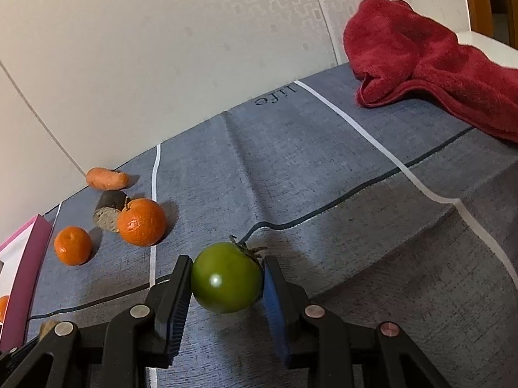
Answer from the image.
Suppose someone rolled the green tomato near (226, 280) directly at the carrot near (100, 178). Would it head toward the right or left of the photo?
left
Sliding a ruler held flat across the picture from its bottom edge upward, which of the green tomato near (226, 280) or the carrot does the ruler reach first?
the green tomato
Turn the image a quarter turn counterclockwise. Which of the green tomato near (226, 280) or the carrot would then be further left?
the carrot
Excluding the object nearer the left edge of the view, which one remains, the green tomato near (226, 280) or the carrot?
the green tomato
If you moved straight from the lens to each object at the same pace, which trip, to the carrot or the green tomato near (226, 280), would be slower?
the carrot
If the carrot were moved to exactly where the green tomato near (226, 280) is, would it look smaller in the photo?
no
